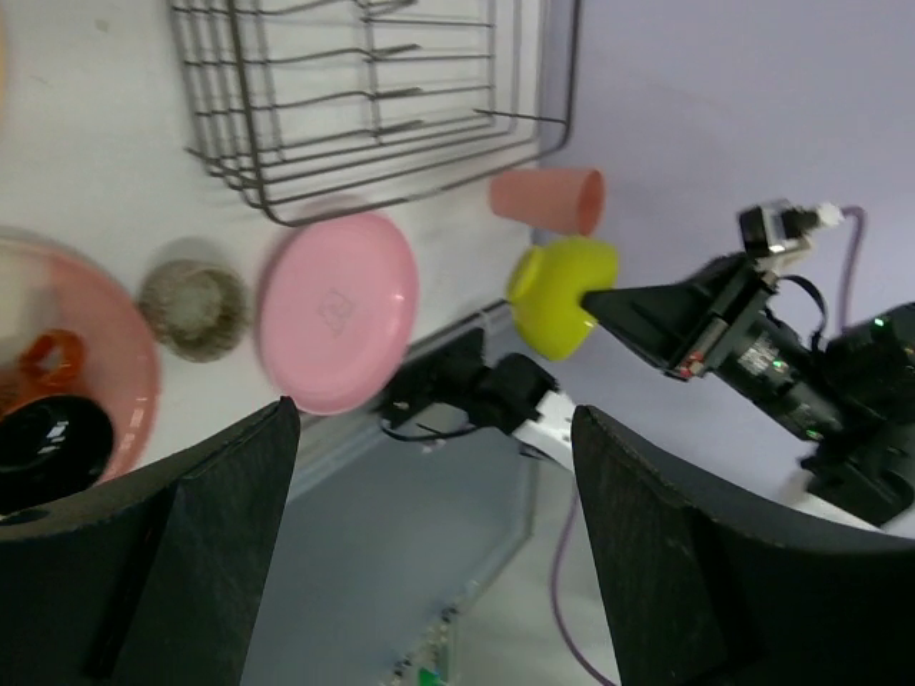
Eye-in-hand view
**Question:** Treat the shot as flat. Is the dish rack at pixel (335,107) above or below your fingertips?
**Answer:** above

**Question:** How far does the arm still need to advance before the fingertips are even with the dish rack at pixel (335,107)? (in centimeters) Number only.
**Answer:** 38.5

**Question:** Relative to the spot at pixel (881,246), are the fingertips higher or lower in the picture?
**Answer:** lower

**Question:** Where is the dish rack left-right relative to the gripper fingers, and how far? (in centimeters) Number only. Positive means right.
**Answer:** -10.4

